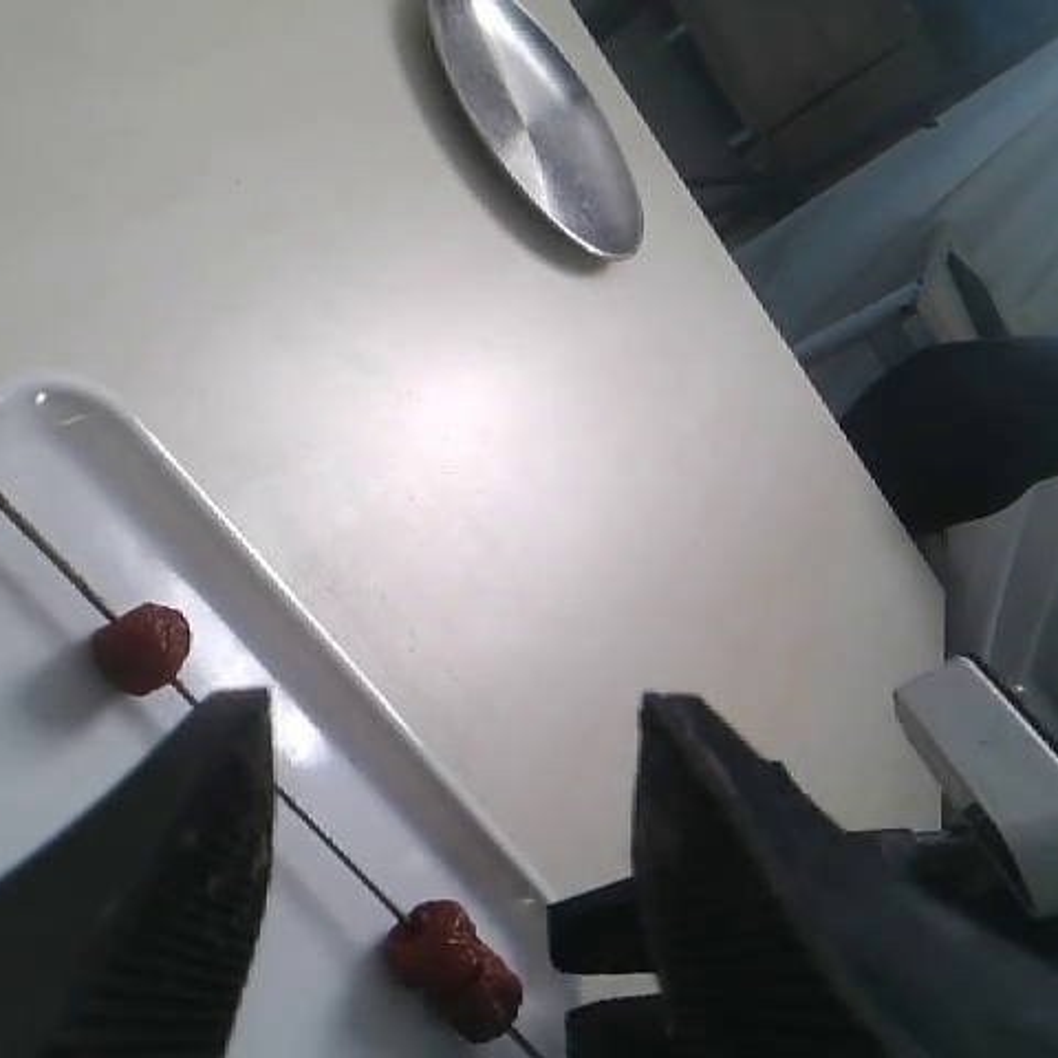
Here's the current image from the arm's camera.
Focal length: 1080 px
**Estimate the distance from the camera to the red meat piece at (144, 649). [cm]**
about 27.7 cm

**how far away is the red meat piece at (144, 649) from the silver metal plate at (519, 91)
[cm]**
about 49.8 cm

